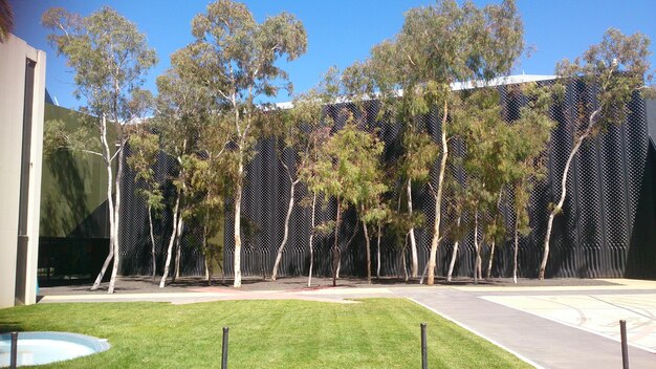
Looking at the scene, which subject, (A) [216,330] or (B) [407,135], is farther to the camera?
(B) [407,135]

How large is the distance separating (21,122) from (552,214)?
81.2 ft

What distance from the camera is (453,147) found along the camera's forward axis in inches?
1288

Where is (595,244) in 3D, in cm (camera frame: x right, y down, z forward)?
(1449, 326, 3153)

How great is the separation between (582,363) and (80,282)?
31.7 meters

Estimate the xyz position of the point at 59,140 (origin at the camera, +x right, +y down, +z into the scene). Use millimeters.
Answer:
(-13055, -2112, 28297)

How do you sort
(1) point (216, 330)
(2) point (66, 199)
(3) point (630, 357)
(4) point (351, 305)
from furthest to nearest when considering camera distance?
(2) point (66, 199), (4) point (351, 305), (1) point (216, 330), (3) point (630, 357)

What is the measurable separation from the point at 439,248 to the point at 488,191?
6.75 meters

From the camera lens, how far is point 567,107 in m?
32.0

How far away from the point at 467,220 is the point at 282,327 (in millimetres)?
18260

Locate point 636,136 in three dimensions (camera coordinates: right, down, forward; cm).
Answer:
(1661, -257, 3136)

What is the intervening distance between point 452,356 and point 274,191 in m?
28.3

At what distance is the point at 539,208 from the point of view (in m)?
32.6

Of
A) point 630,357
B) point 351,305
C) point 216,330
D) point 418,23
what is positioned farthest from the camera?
point 418,23

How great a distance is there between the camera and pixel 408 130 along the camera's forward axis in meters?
30.3

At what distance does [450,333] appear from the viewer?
40.6ft

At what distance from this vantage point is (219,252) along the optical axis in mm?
34594

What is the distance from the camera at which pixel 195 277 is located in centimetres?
3881

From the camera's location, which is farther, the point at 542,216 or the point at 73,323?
the point at 542,216

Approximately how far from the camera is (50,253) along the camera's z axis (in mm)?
32438

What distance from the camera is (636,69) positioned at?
93.1 feet

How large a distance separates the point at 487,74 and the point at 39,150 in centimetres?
2006

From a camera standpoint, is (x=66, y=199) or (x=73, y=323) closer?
(x=73, y=323)
